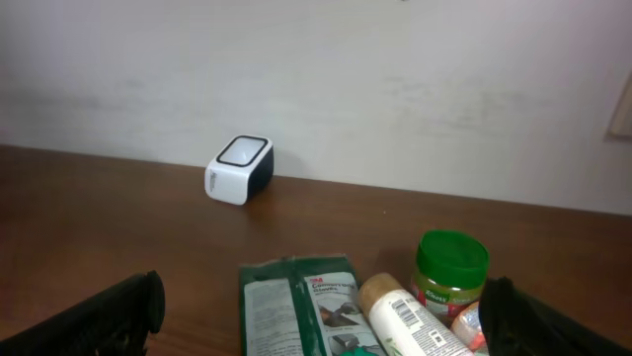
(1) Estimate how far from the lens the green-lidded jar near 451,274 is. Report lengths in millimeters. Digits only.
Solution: 293
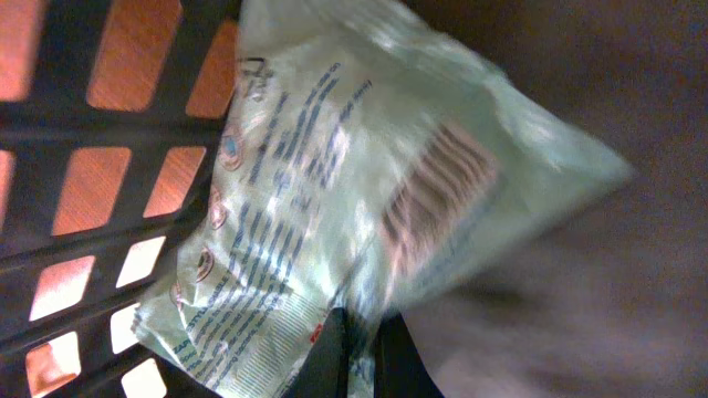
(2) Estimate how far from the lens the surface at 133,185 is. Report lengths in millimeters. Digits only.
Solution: 96
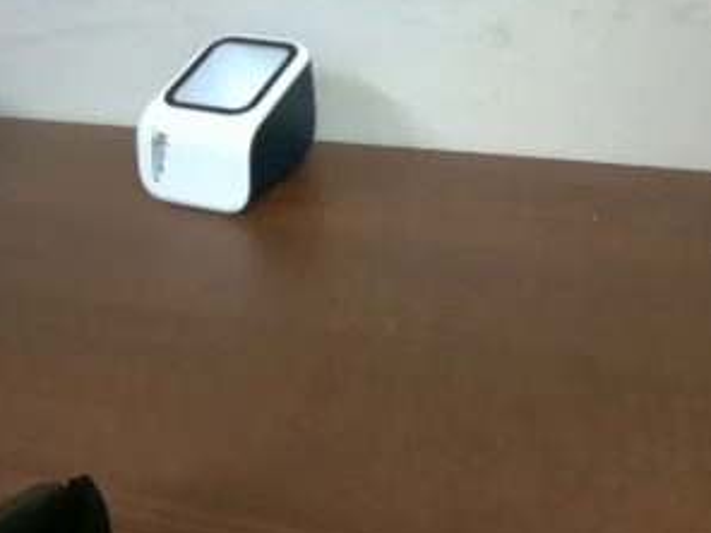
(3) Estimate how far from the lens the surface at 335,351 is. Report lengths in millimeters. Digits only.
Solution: 412
